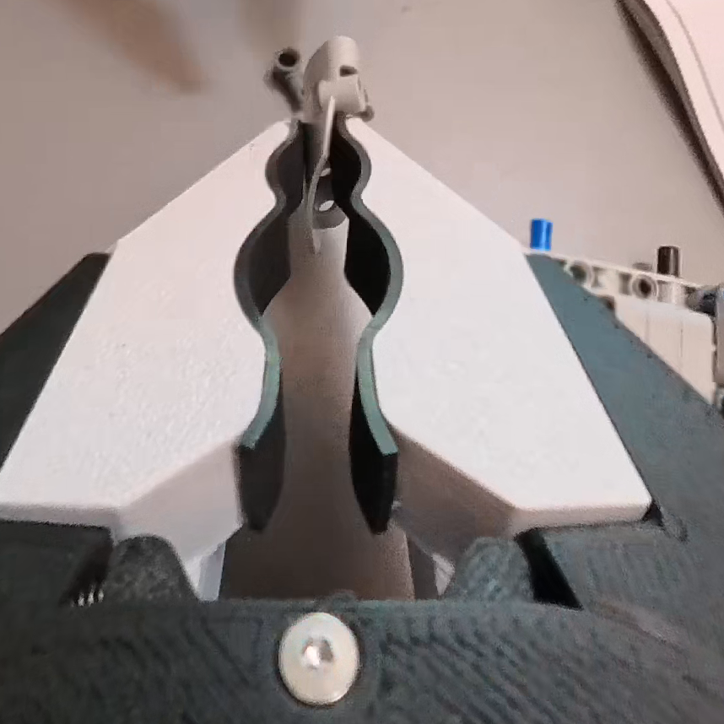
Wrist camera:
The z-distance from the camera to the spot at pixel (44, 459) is 7 cm.
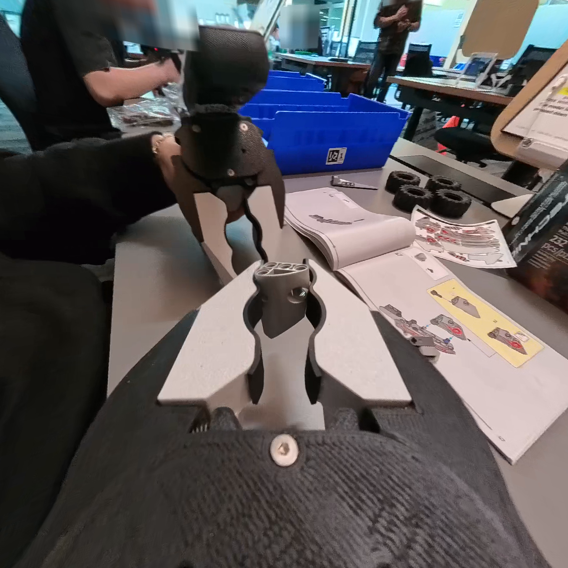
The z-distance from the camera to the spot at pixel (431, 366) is 7 cm.
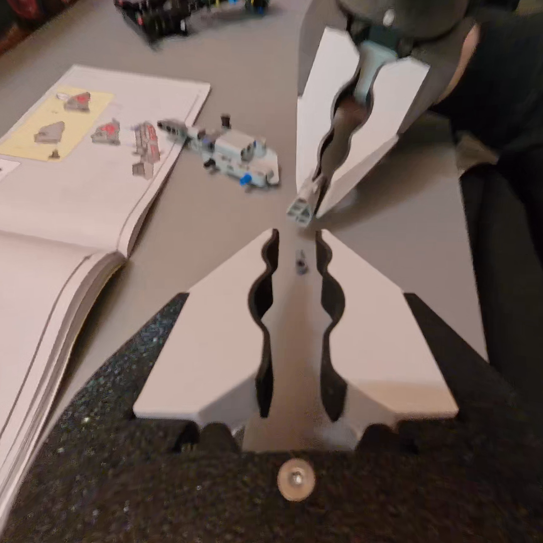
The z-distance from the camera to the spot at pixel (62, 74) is 30 cm.
